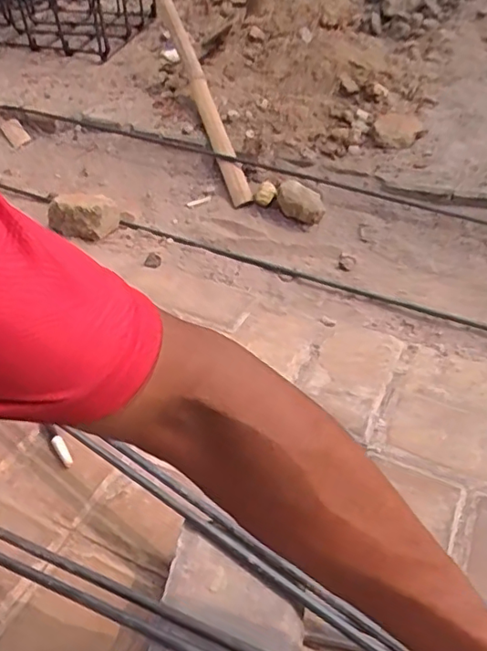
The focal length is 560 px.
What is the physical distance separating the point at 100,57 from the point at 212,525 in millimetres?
1397

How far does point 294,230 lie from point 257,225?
0.210ft

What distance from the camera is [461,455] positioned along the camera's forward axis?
1.908 feet

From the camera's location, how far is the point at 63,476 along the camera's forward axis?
556 millimetres

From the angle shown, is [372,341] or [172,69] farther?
[172,69]

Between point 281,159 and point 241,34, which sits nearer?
point 281,159

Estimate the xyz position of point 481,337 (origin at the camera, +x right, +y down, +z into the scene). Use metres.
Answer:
(0.321, 0.016, 0.759)

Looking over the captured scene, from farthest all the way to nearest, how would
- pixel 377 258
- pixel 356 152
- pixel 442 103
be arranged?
pixel 442 103 > pixel 356 152 > pixel 377 258

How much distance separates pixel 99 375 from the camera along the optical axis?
8.79 inches

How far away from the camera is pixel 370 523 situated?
275 mm

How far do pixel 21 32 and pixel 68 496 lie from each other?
164.6 centimetres

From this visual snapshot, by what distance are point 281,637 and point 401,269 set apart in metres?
0.62

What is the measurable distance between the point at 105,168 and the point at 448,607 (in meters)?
1.05

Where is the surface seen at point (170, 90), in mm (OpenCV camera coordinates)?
(-167, -533, 1270)

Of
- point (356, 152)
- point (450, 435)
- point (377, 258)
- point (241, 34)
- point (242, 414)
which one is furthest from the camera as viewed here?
point (241, 34)

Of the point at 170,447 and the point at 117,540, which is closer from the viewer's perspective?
the point at 170,447

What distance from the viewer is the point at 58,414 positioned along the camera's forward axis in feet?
0.75

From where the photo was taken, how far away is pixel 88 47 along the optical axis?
154.3cm

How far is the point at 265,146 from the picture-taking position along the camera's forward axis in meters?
1.07

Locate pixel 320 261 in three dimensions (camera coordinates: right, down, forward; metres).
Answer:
(0.122, -0.101, 0.887)

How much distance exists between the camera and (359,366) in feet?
2.28

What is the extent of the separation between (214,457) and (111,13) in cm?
188.3

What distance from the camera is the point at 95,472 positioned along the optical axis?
0.56 m
